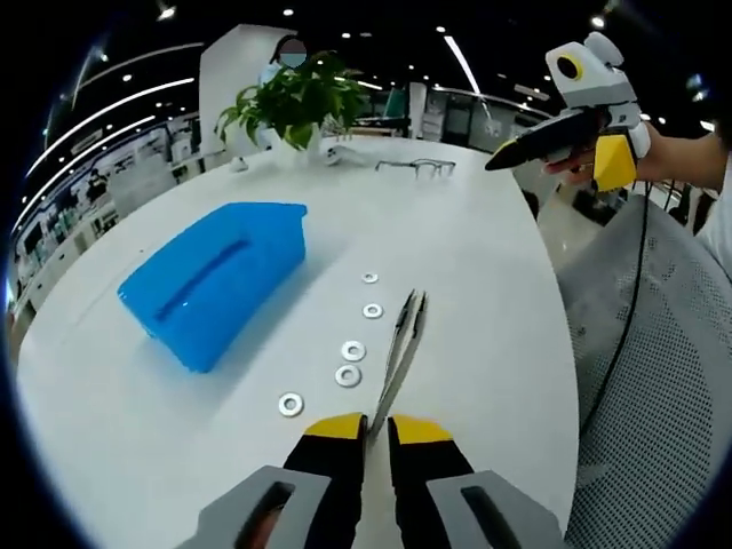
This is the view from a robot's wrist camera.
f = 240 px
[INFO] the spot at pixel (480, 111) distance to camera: 4152 mm
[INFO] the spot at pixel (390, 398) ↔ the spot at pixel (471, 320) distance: 92 mm
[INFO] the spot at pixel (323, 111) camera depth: 439 mm
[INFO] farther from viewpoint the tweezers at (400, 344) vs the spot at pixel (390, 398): the tweezers at (400, 344)
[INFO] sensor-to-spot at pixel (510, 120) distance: 3994 mm
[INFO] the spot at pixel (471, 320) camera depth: 183 mm
